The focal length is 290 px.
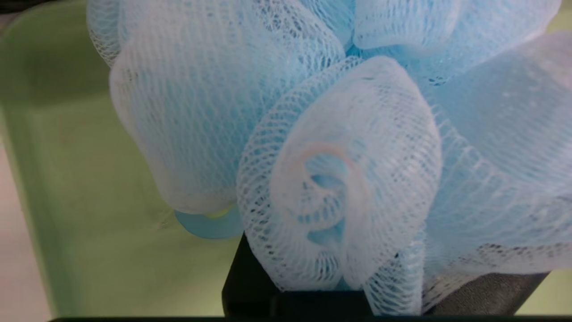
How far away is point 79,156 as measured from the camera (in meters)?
0.142

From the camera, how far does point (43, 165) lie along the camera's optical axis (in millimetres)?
139

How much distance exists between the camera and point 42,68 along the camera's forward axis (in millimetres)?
136

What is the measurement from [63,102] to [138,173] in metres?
0.049

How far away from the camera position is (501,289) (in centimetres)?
13.3

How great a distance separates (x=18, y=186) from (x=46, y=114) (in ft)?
0.124

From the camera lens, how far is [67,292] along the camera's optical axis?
14.3 centimetres

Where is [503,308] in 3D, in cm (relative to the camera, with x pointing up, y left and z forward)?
(-6.8, -10.2, 13.3)

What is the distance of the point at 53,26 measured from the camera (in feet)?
0.435

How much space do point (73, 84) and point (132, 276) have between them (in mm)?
100

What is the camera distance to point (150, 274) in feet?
0.482

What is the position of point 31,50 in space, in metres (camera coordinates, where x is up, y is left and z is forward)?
(0.052, 0.118, 0.133)

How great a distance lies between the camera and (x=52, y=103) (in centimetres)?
13.9

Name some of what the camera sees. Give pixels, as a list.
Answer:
- bath puff (340, 148)

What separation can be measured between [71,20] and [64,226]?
0.326 feet
